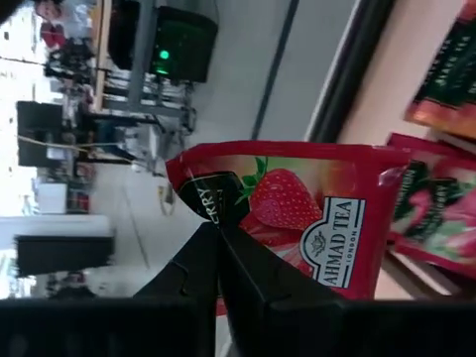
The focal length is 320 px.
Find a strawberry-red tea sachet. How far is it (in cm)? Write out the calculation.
Pixel: (305, 193)
Edges: (168, 170), (387, 227)
Apparent span = sqrt((387 - 168)^2 + (227 - 170)^2) = 226 px
True span: about 6.8 cm
Depth = focal length * true span / apparent span = 320 * 6.8 / 226 = 9.6 cm
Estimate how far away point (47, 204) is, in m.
4.018
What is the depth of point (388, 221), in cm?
9.5
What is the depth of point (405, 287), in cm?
18.4
